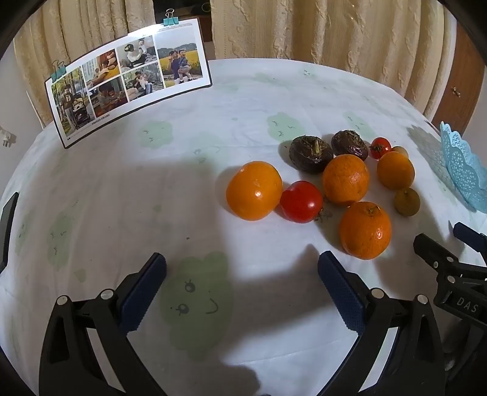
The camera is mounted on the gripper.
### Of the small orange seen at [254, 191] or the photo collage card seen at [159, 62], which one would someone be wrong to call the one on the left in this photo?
the small orange

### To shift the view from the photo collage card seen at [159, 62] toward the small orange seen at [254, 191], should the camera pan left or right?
right

